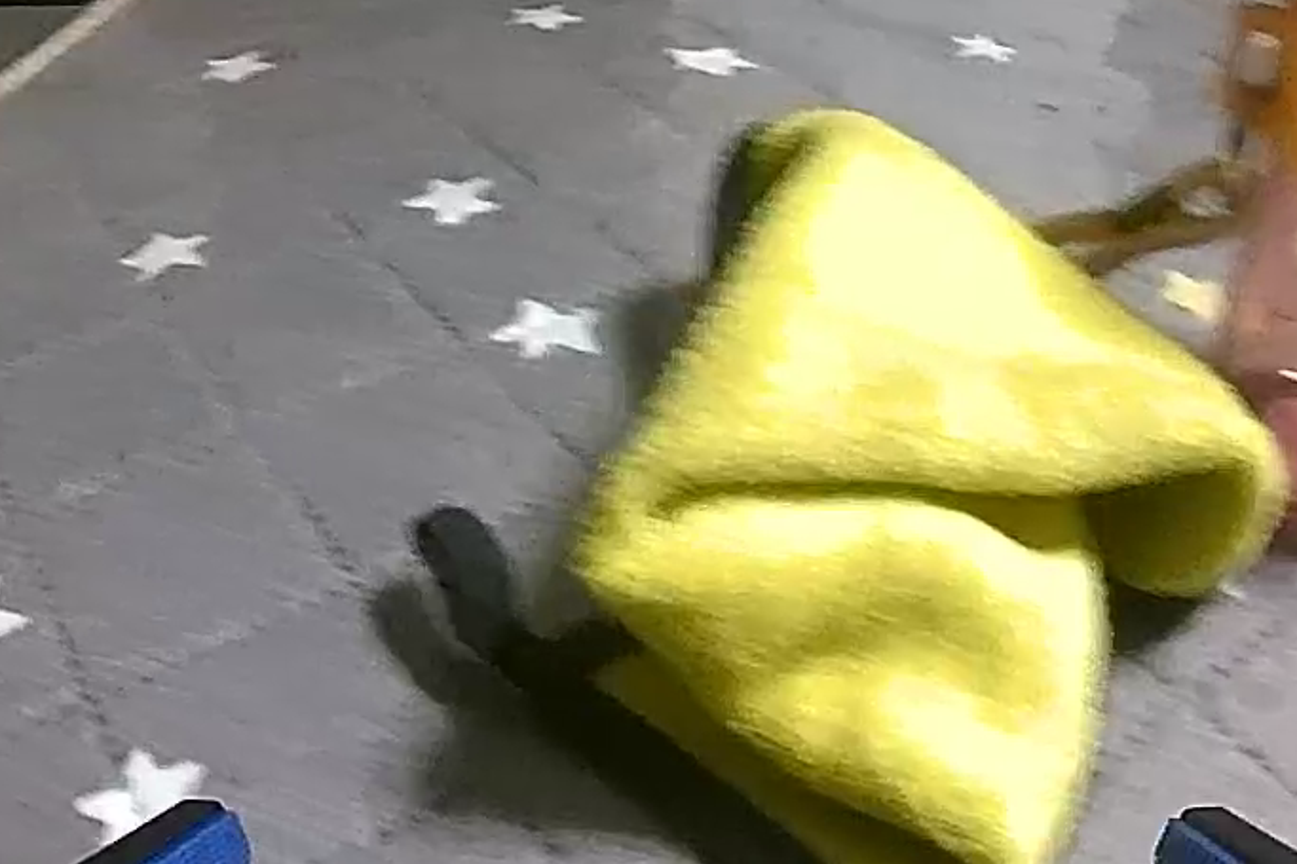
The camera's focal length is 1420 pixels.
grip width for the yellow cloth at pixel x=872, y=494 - 3in
